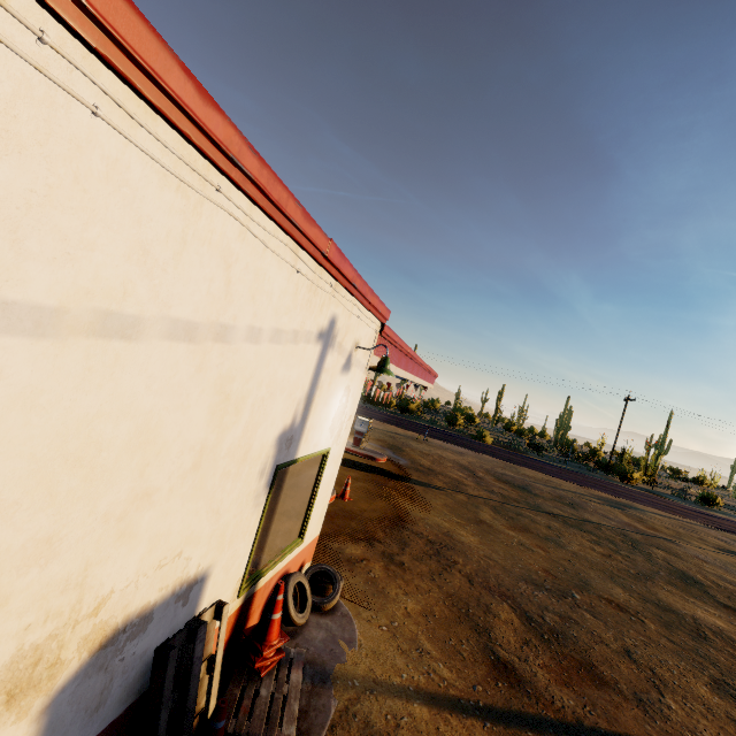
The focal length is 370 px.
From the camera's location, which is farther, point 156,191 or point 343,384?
point 343,384

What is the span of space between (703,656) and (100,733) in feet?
36.2

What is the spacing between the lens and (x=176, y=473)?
106 inches

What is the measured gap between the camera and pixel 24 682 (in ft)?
6.61

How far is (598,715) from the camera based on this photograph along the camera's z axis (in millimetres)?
5391

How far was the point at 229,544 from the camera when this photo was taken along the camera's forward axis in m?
3.72

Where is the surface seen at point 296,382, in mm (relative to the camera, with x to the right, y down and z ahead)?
(-805, 161, 4121)

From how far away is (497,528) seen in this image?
12.4 m

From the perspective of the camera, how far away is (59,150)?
1503 millimetres

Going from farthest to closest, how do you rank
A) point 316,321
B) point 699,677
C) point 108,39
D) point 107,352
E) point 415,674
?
point 699,677, point 415,674, point 316,321, point 107,352, point 108,39

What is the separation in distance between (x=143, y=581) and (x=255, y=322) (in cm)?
210

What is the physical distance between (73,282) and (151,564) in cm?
211

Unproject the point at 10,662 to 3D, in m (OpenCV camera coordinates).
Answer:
(-1.86, 1.53, 1.91)

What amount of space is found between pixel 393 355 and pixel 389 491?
6643mm

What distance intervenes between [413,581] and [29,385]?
25.2 feet

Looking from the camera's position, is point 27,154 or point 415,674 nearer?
point 27,154

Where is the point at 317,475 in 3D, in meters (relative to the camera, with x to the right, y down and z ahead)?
(-0.79, 1.70, 5.82)

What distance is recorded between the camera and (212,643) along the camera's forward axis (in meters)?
3.75

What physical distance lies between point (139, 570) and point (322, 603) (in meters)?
3.99

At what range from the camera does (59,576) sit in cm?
204

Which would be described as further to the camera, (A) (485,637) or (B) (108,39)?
(A) (485,637)

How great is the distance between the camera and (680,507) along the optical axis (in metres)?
27.4

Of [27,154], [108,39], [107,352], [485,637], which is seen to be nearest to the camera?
[27,154]
